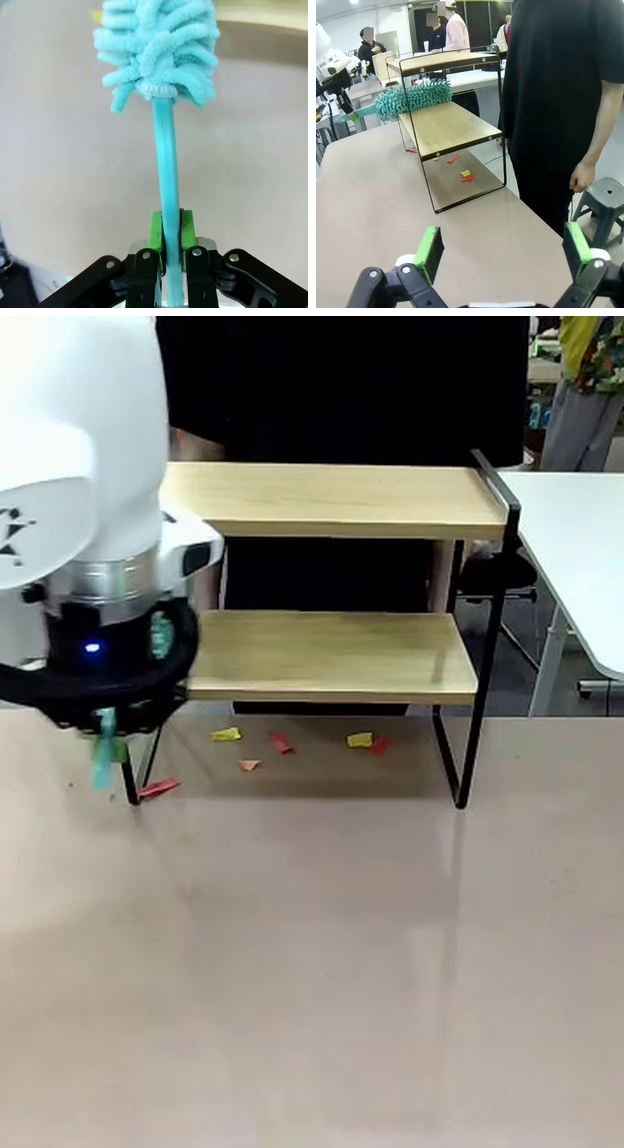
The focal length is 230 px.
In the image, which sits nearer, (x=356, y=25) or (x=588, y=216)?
(x=588, y=216)

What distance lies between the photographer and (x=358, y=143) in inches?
40.55

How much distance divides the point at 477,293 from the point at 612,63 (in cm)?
55.7

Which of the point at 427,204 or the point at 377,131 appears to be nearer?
the point at 427,204

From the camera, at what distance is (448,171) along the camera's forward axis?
725 millimetres

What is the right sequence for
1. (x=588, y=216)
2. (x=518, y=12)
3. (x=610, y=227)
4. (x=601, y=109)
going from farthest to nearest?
1. (x=588, y=216)
2. (x=610, y=227)
3. (x=518, y=12)
4. (x=601, y=109)

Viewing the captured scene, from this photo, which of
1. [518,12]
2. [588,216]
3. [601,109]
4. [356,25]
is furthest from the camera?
[356,25]

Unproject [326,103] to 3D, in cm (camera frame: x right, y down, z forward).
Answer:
(-166.0, -58.0, 227.1)

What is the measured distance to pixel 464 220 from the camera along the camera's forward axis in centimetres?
53.2

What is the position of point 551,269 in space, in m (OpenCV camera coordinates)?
(0.150, 0.218, 0.381)

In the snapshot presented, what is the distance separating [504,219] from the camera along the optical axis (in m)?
0.519

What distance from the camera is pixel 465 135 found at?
555 mm

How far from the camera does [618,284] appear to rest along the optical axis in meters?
0.075

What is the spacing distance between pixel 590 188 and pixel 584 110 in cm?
85.0

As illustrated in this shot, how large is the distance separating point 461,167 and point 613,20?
1.977 ft

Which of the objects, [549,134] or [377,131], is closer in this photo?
[549,134]

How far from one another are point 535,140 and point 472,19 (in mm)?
7283

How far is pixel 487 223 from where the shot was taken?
517mm

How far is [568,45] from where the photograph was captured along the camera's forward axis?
472 millimetres

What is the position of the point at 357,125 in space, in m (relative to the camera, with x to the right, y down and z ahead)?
(-1.254, -0.320, 2.373)

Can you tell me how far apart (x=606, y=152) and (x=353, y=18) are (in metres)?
6.405

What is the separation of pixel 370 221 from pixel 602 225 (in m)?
1.147

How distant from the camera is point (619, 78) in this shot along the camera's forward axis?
1.425 feet
